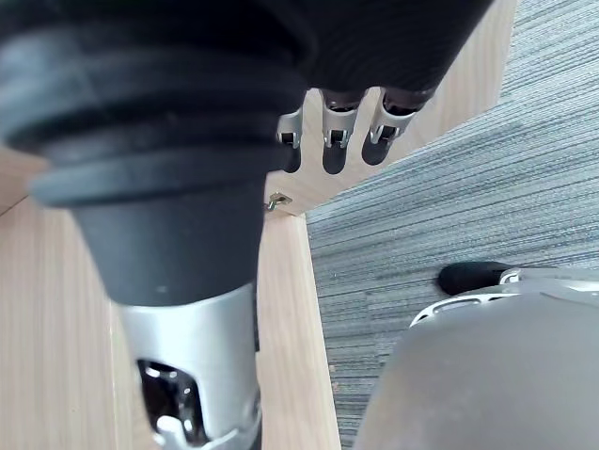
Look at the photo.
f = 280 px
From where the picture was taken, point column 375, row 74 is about 81 millimeters away.
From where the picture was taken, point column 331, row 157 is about 195 millimeters away.
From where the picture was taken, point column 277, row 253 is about 661 millimeters away.
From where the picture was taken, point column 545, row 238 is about 482 millimeters away.
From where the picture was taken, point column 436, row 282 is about 553 millimeters away.
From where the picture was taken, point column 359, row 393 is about 588 millimeters away.
